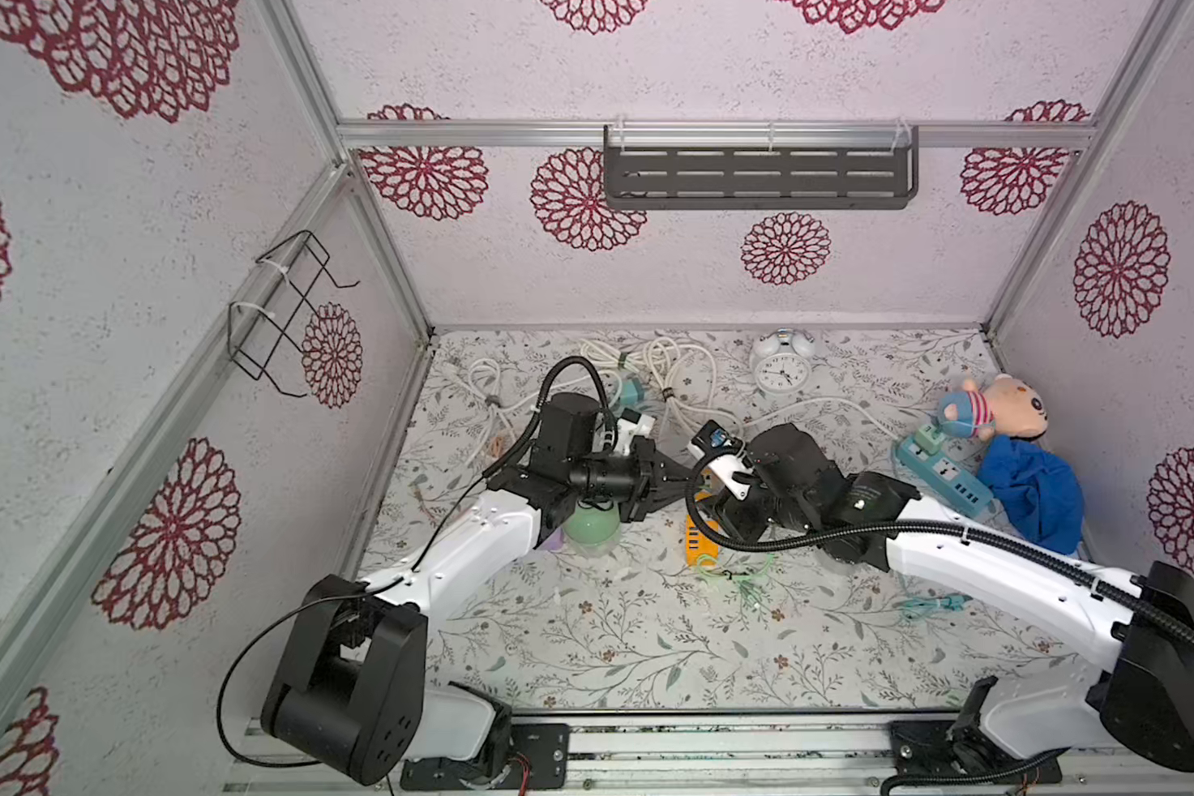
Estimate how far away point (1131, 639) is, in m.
0.421
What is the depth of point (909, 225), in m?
1.106
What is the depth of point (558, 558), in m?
0.928
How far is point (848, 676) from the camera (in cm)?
82.0
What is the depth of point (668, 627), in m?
0.862
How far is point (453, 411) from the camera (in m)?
1.114
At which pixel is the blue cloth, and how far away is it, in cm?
(1035, 490), 94.3 cm
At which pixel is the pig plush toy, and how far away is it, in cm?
(1009, 408), 101.4 cm
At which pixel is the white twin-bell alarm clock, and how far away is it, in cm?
(782, 359), 106.9 cm
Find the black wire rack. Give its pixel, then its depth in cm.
(268, 337), 77.6 cm
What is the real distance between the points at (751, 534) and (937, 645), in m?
0.365
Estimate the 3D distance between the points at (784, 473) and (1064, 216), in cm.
80.9
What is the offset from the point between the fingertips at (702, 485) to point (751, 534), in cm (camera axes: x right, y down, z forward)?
5.6, 4.5, -7.5
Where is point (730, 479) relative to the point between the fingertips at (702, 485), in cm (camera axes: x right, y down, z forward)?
2.9, -2.4, -10.1
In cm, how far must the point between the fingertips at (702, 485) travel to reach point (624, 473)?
11.4
